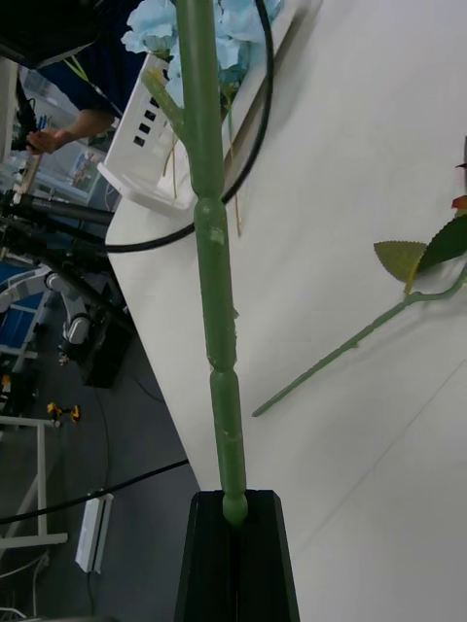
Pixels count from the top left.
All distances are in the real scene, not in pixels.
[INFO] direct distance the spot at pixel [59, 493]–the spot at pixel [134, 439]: 1.2 meters
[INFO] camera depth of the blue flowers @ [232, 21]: 0.4 meters
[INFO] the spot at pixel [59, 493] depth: 2.9 meters
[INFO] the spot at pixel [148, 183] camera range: 0.7 meters
